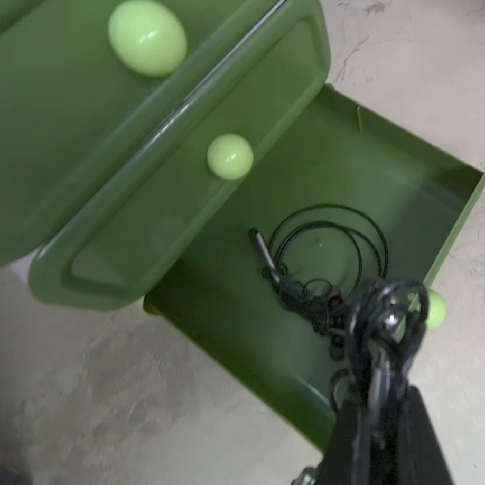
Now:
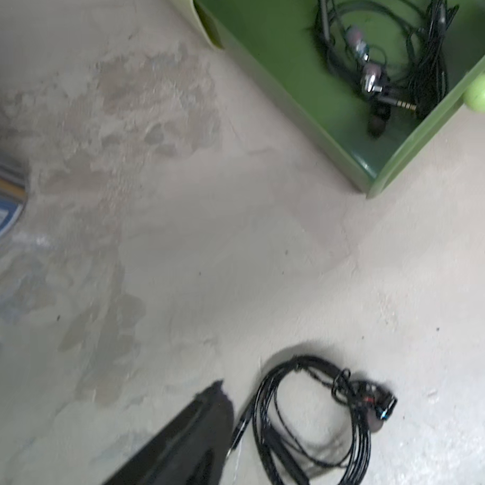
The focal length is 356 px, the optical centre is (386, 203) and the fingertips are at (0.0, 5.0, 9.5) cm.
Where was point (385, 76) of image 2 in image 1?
[337, 300]
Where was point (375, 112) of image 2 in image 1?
[333, 342]
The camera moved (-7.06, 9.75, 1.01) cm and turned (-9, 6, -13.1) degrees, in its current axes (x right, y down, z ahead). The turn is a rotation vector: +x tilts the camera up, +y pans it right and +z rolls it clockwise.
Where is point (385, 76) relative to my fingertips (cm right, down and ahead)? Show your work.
In image 1: (337, 300)
Lens distortion: small, but non-square pixels can throw off triangulation
Depth ~ 25.0 cm
Right of the camera ~ 0.0 cm
Down from the camera ~ -8.3 cm
From the fingertips = (right, down, depth) - fingertips = (0.0, -8.3, 25.0) - (0.0, 5.0, 9.5) = (0.0, -13.3, 15.5) cm
Is that point where the fingertips would close? no
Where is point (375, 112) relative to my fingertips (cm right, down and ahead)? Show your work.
In image 1: (333, 342)
Lens distortion: small, but non-square pixels can throw off triangulation
Depth ~ 24.9 cm
Right of the camera ~ -0.7 cm
Down from the camera ~ -5.9 cm
From the fingertips = (right, down, depth) - fingertips = (-0.7, -5.9, 24.9) - (0.0, 5.0, 9.5) = (-0.7, -10.9, 15.4) cm
Is that point where the fingertips would close? no
